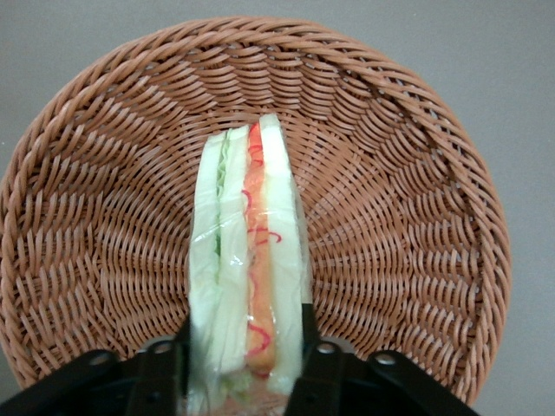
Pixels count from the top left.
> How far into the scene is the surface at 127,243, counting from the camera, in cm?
23.0 centimeters.
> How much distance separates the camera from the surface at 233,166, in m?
0.172 meters.
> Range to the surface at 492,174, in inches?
9.3 inches.
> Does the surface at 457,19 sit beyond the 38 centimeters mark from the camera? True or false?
False.
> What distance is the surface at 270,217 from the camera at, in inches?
5.8 inches.
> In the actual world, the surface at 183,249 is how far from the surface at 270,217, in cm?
10.7 centimeters.
